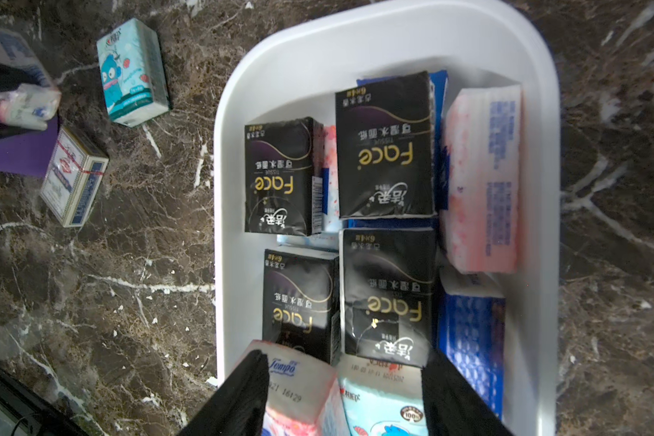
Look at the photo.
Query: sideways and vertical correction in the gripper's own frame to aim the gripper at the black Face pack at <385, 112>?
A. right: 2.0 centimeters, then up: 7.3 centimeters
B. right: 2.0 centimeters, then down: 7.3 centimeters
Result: A
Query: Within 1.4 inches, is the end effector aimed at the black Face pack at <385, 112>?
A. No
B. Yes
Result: A
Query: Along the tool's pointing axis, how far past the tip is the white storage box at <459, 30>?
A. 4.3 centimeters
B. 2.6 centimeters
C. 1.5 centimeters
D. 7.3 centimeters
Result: D
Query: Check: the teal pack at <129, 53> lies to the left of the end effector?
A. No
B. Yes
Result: B
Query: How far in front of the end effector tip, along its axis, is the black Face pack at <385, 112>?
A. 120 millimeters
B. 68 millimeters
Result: B
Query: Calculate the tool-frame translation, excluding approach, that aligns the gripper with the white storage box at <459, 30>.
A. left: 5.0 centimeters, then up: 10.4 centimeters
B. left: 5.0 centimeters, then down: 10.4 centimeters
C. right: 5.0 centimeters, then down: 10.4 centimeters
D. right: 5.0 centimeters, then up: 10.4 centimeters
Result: D
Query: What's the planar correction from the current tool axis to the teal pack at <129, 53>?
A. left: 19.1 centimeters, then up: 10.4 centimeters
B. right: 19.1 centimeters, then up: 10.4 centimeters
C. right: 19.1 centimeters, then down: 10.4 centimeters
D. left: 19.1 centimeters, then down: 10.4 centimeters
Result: A
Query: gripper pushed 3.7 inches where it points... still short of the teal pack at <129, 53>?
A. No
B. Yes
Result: B
